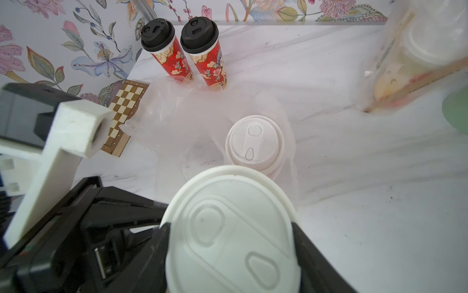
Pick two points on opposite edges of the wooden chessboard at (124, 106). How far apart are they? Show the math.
Real size ≈ 24.5 cm
Edge pixels: (108, 152), (134, 81)
Size in pixels = √((134 − 108)² + (152 − 81)²) = 76 px
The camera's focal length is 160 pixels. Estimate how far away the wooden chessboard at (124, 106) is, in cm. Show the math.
Depth = focal length × real size ÷ size in pixels = 160 × 24.5 ÷ 76 = 51.6 cm
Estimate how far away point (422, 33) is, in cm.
23.5
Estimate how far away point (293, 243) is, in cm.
8.2
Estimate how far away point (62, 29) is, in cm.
50.1
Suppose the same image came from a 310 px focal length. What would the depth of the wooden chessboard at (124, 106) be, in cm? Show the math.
Depth = focal length × real size ÷ size in pixels = 310 × 24.5 ÷ 76 = 99.9 cm
